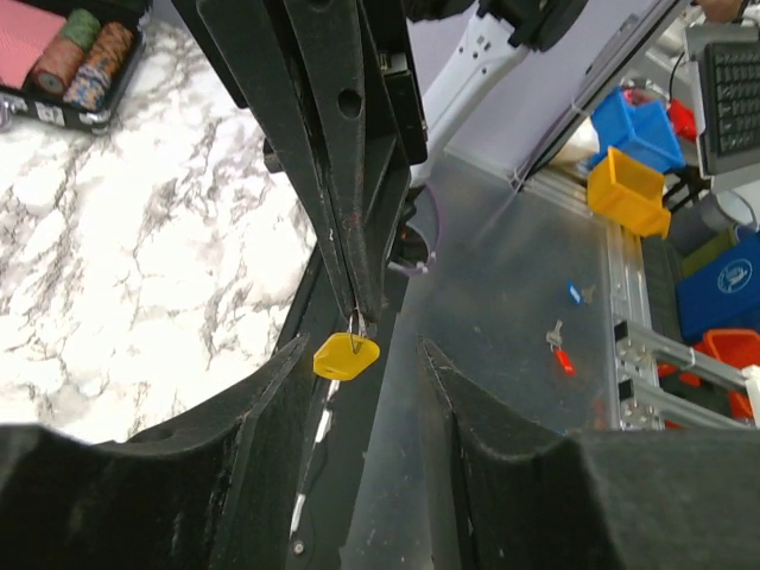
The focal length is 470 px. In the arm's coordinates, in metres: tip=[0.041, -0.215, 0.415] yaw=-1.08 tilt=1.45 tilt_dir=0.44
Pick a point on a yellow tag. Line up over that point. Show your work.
Yellow tag: at (347, 355)
Where the gripper would land: (238, 508)
Offset right in the image ≈ 0.006 m
Offset up in the image ≈ 0.016 m
Image right, in the arm's axes = (cos(yaw), sin(yaw)) = (cos(-1.08), sin(-1.08)) = (0.471, -0.882)
Image up, in the arm's axes = (-sin(yaw), cos(yaw)) = (0.882, 0.471)
Move = offset right × image right + offset up × image up = 0.006 × (0.471, -0.882) + 0.016 × (0.882, 0.471) = (0.017, 0.002) m
New position = tip + move = (0.041, -0.215) + (0.017, 0.002) = (0.058, -0.213) m
Distance to move = √(0.017² + 0.002²) = 0.017 m
Lined up already (within 0.02 m)? 0.017 < 0.02, so yes
